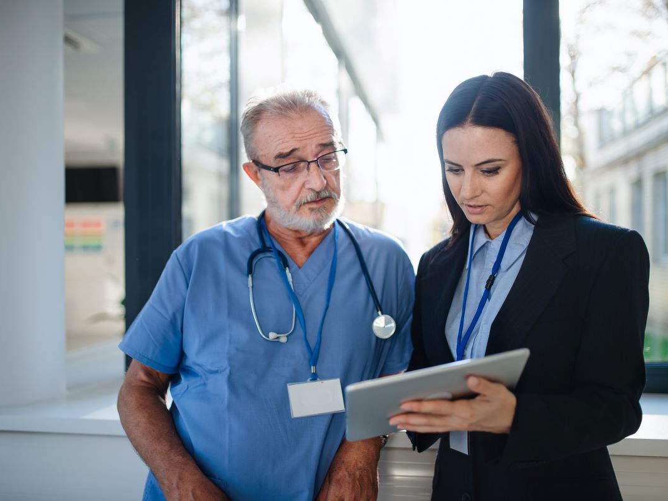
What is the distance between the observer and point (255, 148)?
57.8 inches

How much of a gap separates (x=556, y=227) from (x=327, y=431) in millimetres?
700

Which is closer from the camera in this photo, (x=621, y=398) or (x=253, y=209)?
(x=621, y=398)

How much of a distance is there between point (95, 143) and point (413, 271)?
6666 mm

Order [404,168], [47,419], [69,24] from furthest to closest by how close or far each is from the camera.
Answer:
[404,168]
[69,24]
[47,419]

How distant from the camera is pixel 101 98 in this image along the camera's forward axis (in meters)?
5.05

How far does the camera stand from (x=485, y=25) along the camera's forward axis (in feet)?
7.89

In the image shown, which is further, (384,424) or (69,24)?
(69,24)

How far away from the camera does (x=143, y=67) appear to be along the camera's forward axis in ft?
6.68

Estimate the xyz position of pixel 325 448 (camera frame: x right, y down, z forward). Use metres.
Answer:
(-0.02, 0.48, 1.32)

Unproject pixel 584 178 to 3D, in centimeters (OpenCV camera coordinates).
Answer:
(101, -29, 222)

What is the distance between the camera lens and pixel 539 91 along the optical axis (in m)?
1.84

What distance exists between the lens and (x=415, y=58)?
453 cm

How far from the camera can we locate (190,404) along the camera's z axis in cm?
137

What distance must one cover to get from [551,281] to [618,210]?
4.30 ft

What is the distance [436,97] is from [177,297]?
139cm

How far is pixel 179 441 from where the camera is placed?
1346mm

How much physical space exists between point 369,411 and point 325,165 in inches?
28.8

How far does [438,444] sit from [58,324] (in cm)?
142

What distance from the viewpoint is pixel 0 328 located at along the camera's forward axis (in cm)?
187

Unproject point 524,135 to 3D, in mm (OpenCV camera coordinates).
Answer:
(377, -229, 1087)

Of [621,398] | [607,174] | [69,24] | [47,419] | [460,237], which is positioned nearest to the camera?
[621,398]

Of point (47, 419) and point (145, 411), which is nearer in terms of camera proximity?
point (145, 411)
